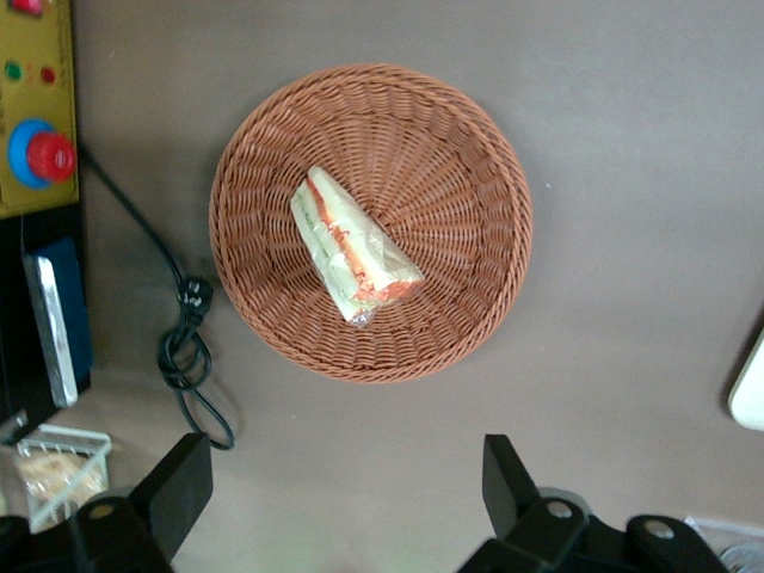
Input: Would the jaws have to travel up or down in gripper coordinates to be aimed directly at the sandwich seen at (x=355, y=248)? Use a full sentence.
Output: For pointing at the sandwich seen at (x=355, y=248), the required vertical shift in the gripper frame is up.
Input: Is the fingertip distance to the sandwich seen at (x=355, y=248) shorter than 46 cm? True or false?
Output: true
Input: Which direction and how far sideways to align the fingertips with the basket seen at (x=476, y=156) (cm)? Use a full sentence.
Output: The left-right offset of the basket seen at (x=476, y=156) with respect to the end effector is 9.5 cm right.
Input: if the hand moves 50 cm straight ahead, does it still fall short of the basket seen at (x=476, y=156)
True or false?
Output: false
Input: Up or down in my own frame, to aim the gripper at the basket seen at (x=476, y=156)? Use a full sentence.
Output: For pointing at the basket seen at (x=476, y=156), the required vertical shift in the tool frame is up.
